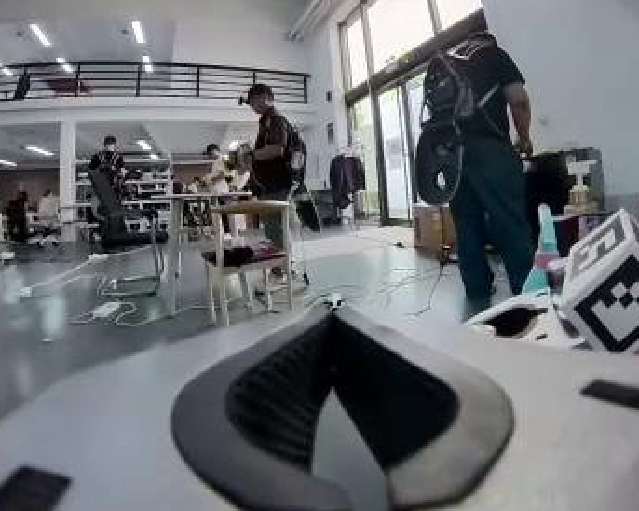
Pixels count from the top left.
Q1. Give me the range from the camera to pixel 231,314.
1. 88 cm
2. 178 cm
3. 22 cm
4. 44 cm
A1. 2. 178 cm

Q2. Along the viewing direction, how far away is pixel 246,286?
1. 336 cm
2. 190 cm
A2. 2. 190 cm

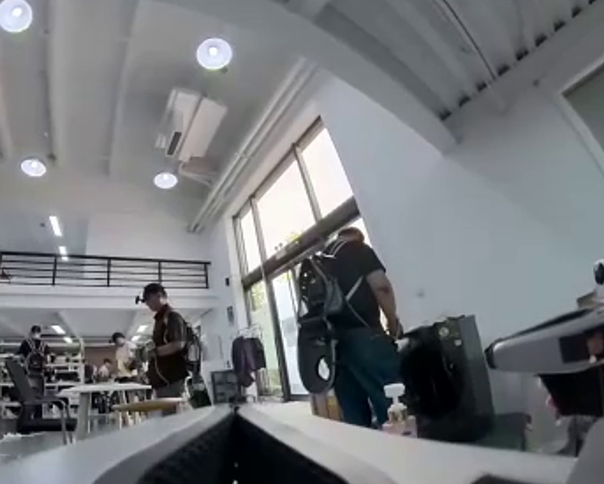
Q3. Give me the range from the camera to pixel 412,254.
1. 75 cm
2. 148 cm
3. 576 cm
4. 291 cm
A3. 4. 291 cm

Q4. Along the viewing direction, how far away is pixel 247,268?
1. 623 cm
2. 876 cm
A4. 1. 623 cm

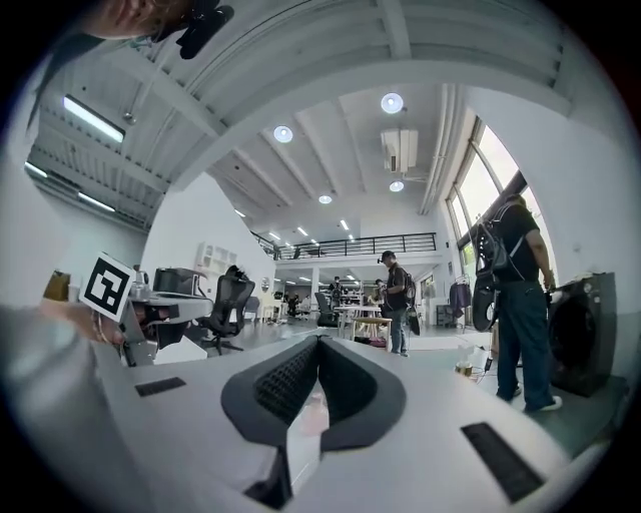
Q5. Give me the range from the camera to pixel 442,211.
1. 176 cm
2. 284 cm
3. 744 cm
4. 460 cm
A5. 4. 460 cm

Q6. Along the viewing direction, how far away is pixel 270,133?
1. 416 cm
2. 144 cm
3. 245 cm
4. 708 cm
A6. 1. 416 cm

